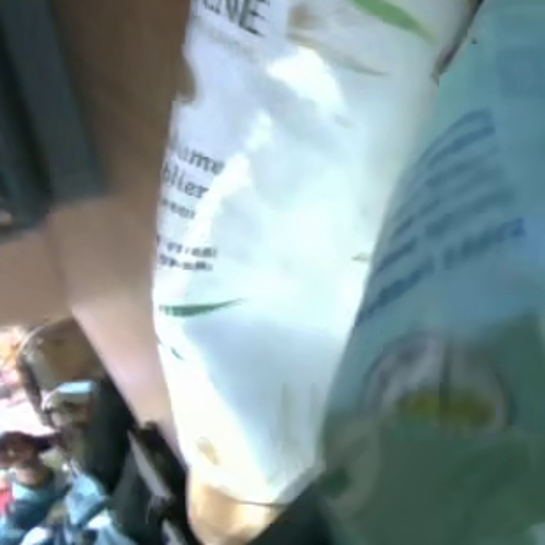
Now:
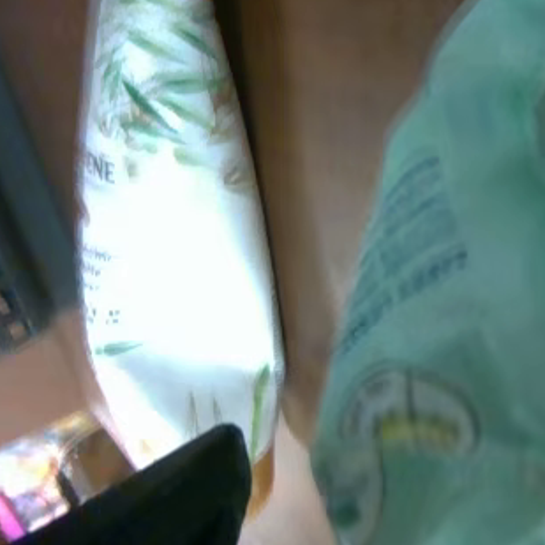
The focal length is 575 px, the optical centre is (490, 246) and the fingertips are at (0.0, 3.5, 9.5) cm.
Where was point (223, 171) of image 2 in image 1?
[441, 49]
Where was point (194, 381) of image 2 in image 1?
[292, 366]
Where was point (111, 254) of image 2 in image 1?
[224, 163]
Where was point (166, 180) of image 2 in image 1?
[354, 47]
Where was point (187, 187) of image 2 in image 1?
[383, 67]
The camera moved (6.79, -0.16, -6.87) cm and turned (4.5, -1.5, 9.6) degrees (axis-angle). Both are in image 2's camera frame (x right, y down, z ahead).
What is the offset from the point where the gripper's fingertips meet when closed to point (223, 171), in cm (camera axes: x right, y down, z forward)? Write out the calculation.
Same point in image 1: (441, 49)
Lens distortion: small
Corrected for the turn = (441, 49) rotated by (-4.5, 1.5, -9.6) degrees = (429, 108)
Parallax in x = 429 - 223 = 206 px
Pixels from centre = 429 - 490 = -61 px
Depth = (focal length * move right - pixels from centre * move ahead) / parallax = (575 * 6.79 - (-61) * (-6.87)) / 206 = (3904.25 - 419.07) / 206 = 3485.18 / 206 = 16.9 cm
Right of the camera = (x - centre x) * depth / focal length = (223 - 490) * 16.9 / 575 = -7.8 cm
Down from the camera = (y - centre y) * depth / focal length = (171 - 246) * 16.9 / 575 = -2.2 cm
Offset = (right, down, depth) - fingertips = (-7.8, -2.2, 16.9) - (0.0, 3.5, 9.5) = (-7.8, -5.7, 7.4) cm
Between the fingers? no
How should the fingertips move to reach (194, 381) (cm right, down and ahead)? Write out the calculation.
Same point in image 1: (292, 366)
Lens distortion: small
Corrected for the turn = (292, 366) rotated by (-4.5, 1.5, -9.6) degrees = (331, 443)
Parallax in x = 331 - 194 = 137 px
Pixels from centre = 331 - 490 = -159 px
Depth = (focal length * move right - pixels from centre * move ahead) / parallax = (575 * 6.79 - (-159) * (-6.87)) / 137 = (3904.25 - 1092.33) / 137 = 2811.92 / 137 = 20.5 cm
Right of the camera = (x - centre x) * depth / focal length = (194 - 490) * 20.5 / 575 = -10.6 cm
Down from the camera = (y - centre y) * depth / focal length = (381 - 246) * 20.5 / 575 = 4.8 cm
Offset = (right, down, depth) - fingertips = (-10.6, 4.8, 20.5) - (0.0, 3.5, 9.5) = (-10.6, 1.3, 11.0) cm
Between the fingers? no
